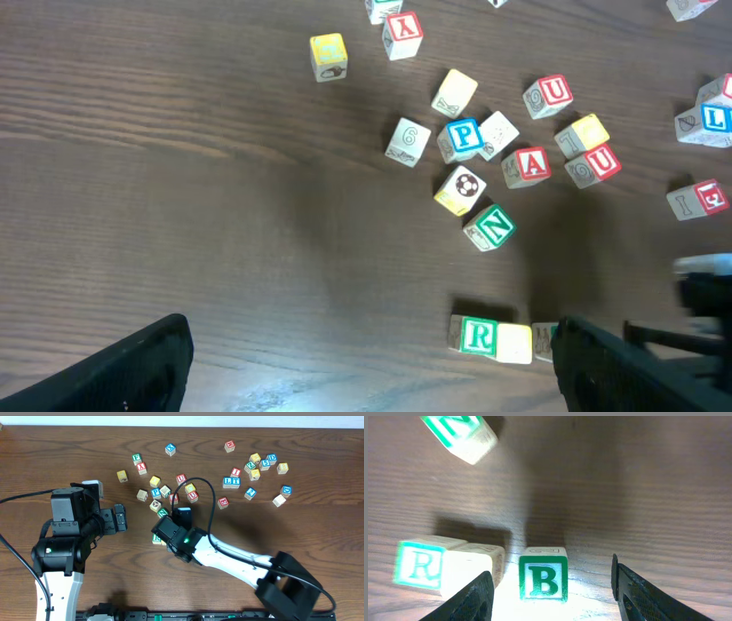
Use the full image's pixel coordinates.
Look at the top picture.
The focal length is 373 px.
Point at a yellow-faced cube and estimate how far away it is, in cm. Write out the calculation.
Pixel: (514, 342)
Endpoints: (514, 363), (516, 323)
Apparent size = √((516 − 514)² + (363 − 323)²) = 40 px
Actual size ≈ 3.1 cm
Distance from the camera = focal length × actual size ÷ apparent size = 373 × 3.1 ÷ 40 = 28.9 cm
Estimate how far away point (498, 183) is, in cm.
36.5
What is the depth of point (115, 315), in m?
0.298
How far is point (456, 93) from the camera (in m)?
0.349
